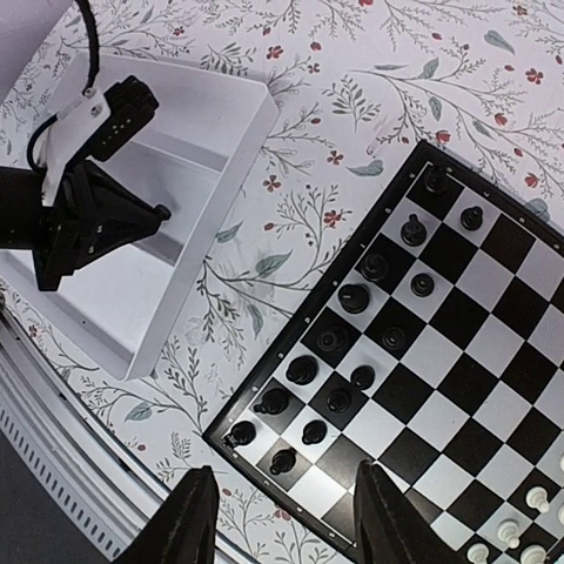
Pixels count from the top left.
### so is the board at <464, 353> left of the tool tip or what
No.

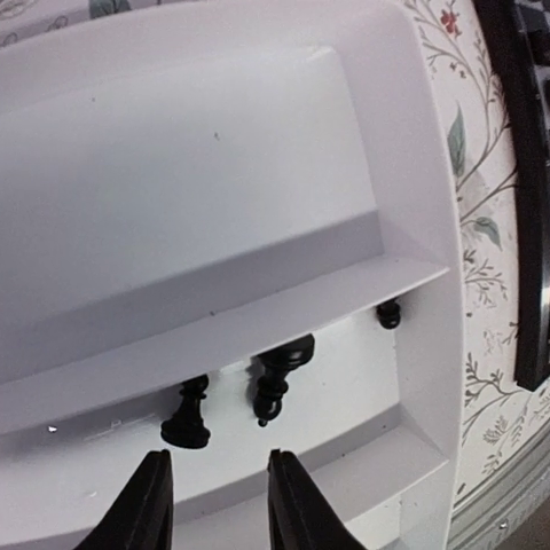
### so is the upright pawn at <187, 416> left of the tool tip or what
Yes.

